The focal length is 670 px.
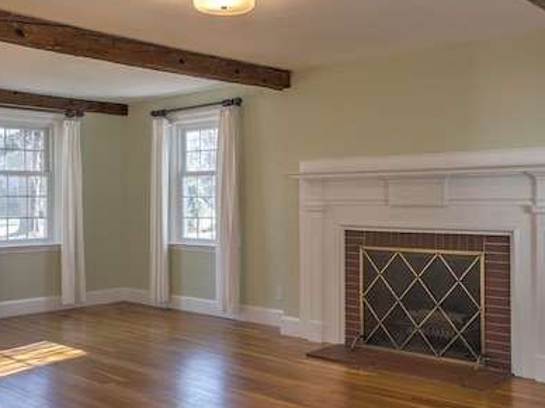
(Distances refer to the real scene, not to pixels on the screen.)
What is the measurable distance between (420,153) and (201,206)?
2.85m

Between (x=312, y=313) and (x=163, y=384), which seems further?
(x=312, y=313)

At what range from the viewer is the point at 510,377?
454 cm

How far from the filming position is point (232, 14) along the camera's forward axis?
3823 mm

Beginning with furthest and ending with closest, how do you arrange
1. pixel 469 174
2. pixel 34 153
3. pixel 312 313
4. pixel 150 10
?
pixel 34 153 → pixel 312 313 → pixel 469 174 → pixel 150 10

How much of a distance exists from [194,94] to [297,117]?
1.56 metres

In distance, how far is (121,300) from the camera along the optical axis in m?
7.90

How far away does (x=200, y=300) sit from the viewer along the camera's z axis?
277 inches

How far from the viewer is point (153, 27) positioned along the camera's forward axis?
4352 mm

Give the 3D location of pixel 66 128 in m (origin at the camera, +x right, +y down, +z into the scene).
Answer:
(-2.25, -0.83, 7.24)

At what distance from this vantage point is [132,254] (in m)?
7.87

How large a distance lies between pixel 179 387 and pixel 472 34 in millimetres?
3095

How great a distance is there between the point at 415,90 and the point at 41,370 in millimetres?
3450

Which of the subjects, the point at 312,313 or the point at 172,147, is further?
the point at 172,147

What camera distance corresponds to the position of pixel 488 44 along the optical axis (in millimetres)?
4764

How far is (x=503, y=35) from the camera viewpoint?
4.67m

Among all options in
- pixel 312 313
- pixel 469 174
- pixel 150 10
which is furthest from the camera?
pixel 312 313

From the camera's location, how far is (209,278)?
6.99 meters

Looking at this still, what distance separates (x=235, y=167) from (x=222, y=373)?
233cm

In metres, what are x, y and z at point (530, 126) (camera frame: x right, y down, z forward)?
(1.76, -0.53, 4.61)

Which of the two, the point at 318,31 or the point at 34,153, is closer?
the point at 318,31

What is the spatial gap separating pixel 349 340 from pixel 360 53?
2289 millimetres

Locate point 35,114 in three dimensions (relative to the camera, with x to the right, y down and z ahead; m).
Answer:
(-2.55, -0.97, 7.13)
